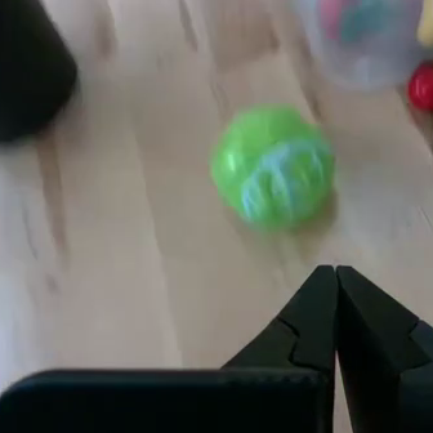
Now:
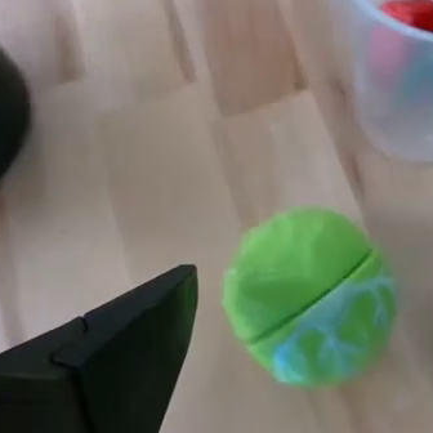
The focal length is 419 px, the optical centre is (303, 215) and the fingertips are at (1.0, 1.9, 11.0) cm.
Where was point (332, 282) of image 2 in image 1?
[280, 137]
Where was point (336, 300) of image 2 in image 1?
[284, 148]
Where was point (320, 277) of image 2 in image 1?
[273, 136]
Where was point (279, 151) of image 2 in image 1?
[259, 92]
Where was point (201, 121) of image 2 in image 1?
[202, 77]
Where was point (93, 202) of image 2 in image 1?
[121, 138]
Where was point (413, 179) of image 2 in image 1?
[357, 104]
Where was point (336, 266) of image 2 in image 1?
[284, 130]
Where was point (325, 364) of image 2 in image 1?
[277, 195]
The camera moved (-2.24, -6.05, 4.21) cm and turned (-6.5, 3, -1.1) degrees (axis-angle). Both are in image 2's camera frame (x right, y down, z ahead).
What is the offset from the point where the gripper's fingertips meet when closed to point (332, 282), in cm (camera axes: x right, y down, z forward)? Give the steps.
Match in image 1: (280, 137)
Lens distortion: small
Corrected for the turn = (280, 137) rotated by (6.5, -3, 1.1) degrees = (259, 85)
Shift in y = 85 - 282 = -197 px
Pixels from centre = 85 - 215 = -130 px
Depth = (focal length · move down - pixels from centre · move ahead) / shift = (419 · (-6.05) - (-130) · 4.21) / (-197) = (-2534.95 - (-547.3)) / (-197) = -1987.65 / (-197) = 10.1 cm
Right of the camera = (x - centre x) · depth / focal length = (332 - 303) · 10.1 / 419 = 0.7 cm
Down from the camera = (y - centre y) · depth / focal length = (282 - 215) · 10.1 / 419 = 1.6 cm
From the fingertips = (right, down, depth) - fingertips = (0.7, 1.6, 10.1) - (1.0, 1.9, 11.0) = (-0.3, -0.3, -0.9) cm
Is that point where the fingertips would close? yes
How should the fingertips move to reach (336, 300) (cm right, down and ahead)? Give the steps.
Match in image 1: (284, 148)
Lens distortion: small
Corrected for the turn = (284, 148) rotated by (6.5, -3, 1.1) degrees = (263, 97)
Shift in y = 97 - 300 = -203 px
Pixels from centre = 97 - 215 = -118 px
Depth = (focal length · move down - pixels from centre · move ahead) / shift = (419 · (-6.05) - (-118) · 4.21) / (-203) = (-2534.95 - (-496.78)) / (-203) = -2038.17 / (-203) = 10.0 cm
Right of the camera = (x - centre x) · depth / focal length = (336 - 303) · 10.0 / 419 = 0.8 cm
Down from the camera = (y - centre y) · depth / focal length = (300 - 215) · 10.0 / 419 = 2.0 cm
From the fingertips = (right, down, depth) - fingertips = (0.8, 2.0, 10.0) - (1.0, 1.9, 11.0) = (-0.2, 0.1, -1.0) cm
Is that point where the fingertips would close? yes
